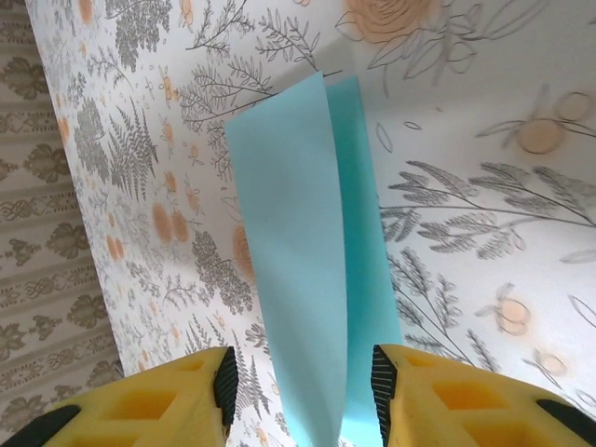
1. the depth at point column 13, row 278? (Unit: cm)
About 61.4 cm
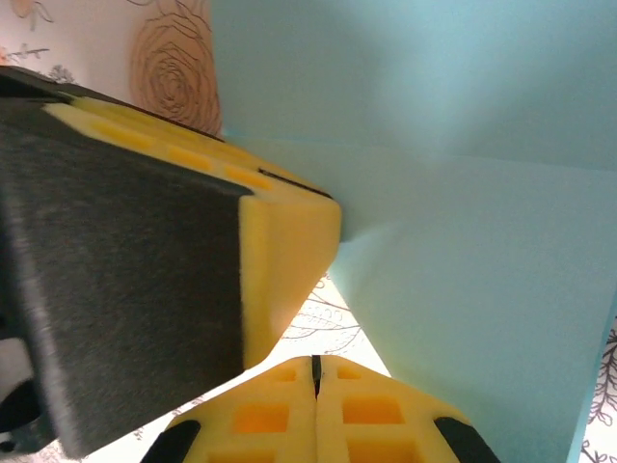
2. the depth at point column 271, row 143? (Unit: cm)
About 10.2 cm
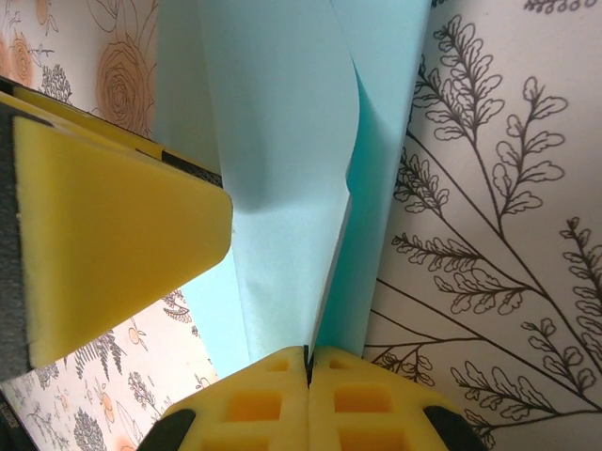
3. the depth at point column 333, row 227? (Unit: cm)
About 8.4 cm
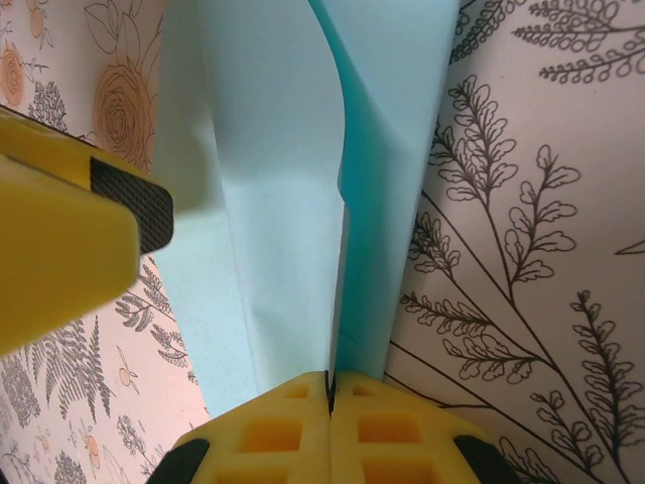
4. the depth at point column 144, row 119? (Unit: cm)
About 12.9 cm
